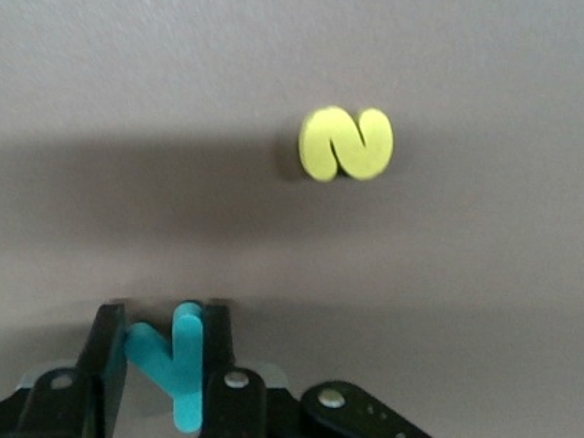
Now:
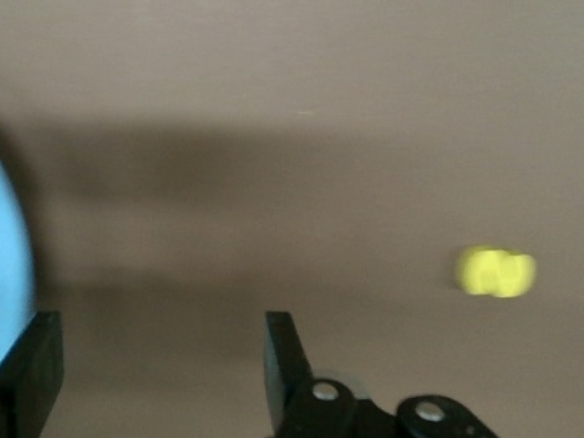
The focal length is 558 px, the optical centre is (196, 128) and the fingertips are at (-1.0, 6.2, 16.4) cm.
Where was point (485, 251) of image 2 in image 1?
[323, 110]
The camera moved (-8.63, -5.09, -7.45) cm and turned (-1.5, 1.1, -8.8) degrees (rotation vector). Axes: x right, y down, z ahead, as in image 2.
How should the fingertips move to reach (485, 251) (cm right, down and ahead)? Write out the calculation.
Same point in image 1: (323, 110)
Lens distortion: small
With the camera's turn undone = (323, 110) rotated by (1.5, -1.1, 8.8) degrees = (314, 114)
Parallax in x = 314 - 485 = -171 px
Pixels from centre = 314 - 196 = 118 px
Depth = (focal length * move right - pixels from centre * move ahead) / parallax = (558 * (-8.63) - 118 * (-7.45)) / (-171) = (-4815.54 - (-879.1)) / (-171) = -3936.44 / (-171) = 23.0 cm
Right of the camera = (x - centre x) * depth / focal length = (485 - 196) * 23.0 / 558 = 11.9 cm
Down from the camera = (y - centre y) * depth / focal length = (251 - 128) * 23.0 / 558 = 5.1 cm
Offset = (right, down, depth) - fingertips = (11.9, 5.1, 23.0) - (-1.0, 6.2, 16.4) = (12.9, -1.1, 6.6) cm
Between the fingers? no
